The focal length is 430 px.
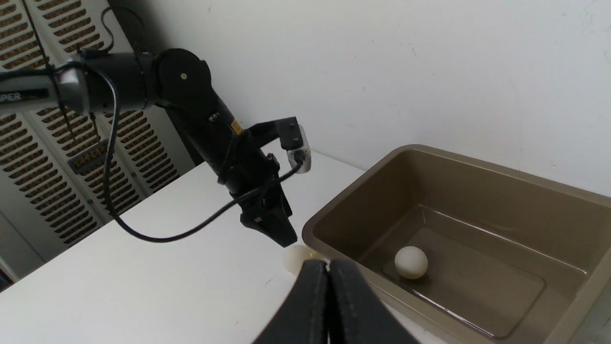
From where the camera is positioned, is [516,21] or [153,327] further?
[153,327]

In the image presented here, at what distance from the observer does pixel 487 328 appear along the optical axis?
1.577 feet

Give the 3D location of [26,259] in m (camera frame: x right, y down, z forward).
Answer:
(-0.745, 0.206, 1.125)

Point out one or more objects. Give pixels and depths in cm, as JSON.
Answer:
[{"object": "louvred cabinet", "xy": [57, 157], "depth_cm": 111.7}]

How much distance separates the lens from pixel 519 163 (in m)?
0.531

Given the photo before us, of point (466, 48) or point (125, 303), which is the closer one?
point (466, 48)

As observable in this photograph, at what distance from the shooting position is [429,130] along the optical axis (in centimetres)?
60.7

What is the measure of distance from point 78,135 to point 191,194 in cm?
49.2

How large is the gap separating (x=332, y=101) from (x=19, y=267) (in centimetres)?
94.7

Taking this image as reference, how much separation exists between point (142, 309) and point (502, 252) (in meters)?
0.507

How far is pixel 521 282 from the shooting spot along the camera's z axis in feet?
1.703

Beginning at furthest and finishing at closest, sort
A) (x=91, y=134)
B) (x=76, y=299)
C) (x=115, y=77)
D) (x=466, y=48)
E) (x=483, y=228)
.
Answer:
1. (x=91, y=134)
2. (x=76, y=299)
3. (x=483, y=228)
4. (x=466, y=48)
5. (x=115, y=77)

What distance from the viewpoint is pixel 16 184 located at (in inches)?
41.80

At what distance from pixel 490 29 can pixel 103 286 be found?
0.660m

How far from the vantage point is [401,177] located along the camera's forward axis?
0.644m

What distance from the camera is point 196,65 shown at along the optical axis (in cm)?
43.4

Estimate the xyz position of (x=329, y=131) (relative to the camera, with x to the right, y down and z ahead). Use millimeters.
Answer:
(28, -90, 796)

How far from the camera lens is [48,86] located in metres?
0.381
